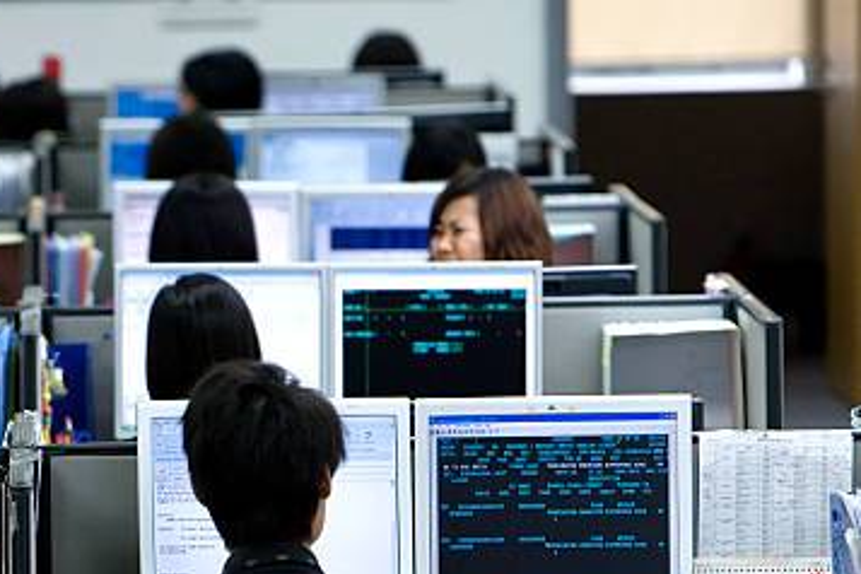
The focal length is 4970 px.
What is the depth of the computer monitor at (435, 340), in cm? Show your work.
Endpoints: (331, 333), (540, 328)
Physical size ≈ 38.6 cm
Size in the image = √((540 − 331)² + (333 − 328)²) = 209 px
Distance from the camera = focal length × physical size / size in the image = 4970 × 38.6 / 209 = 917.9 cm
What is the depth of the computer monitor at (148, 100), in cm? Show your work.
Endpoints: (108, 100), (179, 103)
Physical size ≈ 25.3 cm
Size in the image = √((179 − 108)² + (103 − 100)²) = 71 px
Distance from the camera = focal length × physical size / size in the image = 4970 × 25.3 / 71 = 1771.0 cm
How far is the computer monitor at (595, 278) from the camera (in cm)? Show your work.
Endpoints: (542, 281), (637, 280)
Physical size ≈ 19.3 cm
Size in the image = √((637 − 542)² + (281 − 280)²) = 95 px
Distance from the camera = focal length × physical size / size in the image = 4970 × 19.3 / 95 = 1009.7 cm
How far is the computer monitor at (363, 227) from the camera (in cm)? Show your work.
Endpoints: (301, 223), (429, 222)
Physical size ≈ 30.5 cm
Size in the image = √((429 − 301)² + (223 − 222)²) = 128 px
Distance from the camera = focal length × physical size / size in the image = 4970 × 30.5 / 128 = 1184.3 cm
